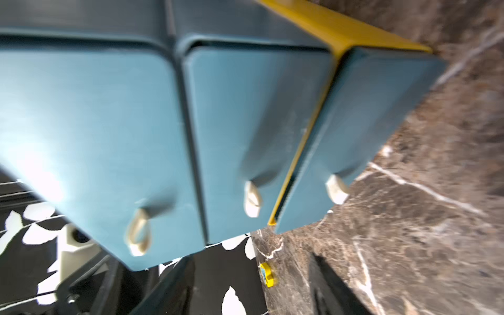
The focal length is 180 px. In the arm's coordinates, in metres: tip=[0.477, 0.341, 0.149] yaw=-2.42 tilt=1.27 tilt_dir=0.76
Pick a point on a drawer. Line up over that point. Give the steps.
Drawer: pixel (384, 81)
Going straight down, the gripper lands at: (422, 211)
Error right in the picture ≈ -0.023 m
Error up in the picture ≈ 0.080 m
Picture right, in the arm's axes = (cos(yaw), sin(yaw)) = (cos(-2.42), sin(-2.42)) = (-0.751, -0.661)
Picture up, in the arm's axes = (-sin(yaw), cos(yaw)) = (0.661, -0.751)
Move = error right × picture right + error up × picture up = -0.023 × (-0.751, -0.661) + 0.080 × (0.661, -0.751) = (0.070, -0.045) m
New position = tip + move = (0.477, 0.341) + (0.070, -0.045) = (0.547, 0.296) m
Distance to move = √(0.070² + (-0.045)²) = 0.083 m
Lined up before the move (within 0.02 m)? 0.083 ≥ 0.02, so no
